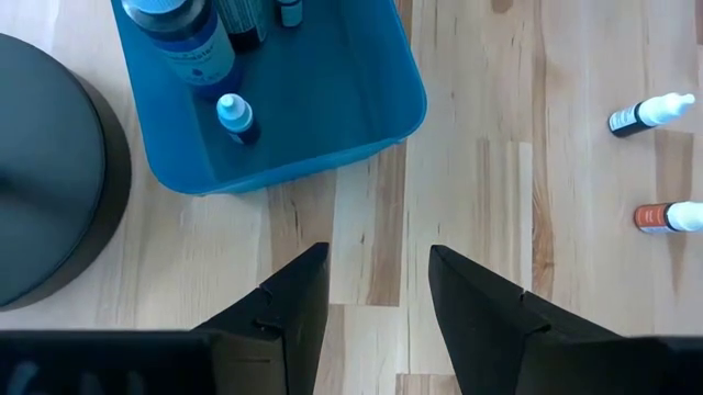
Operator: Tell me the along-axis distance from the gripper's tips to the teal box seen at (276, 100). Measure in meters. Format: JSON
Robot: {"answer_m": 0.140}
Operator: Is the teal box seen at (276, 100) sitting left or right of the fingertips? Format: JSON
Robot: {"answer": "left"}
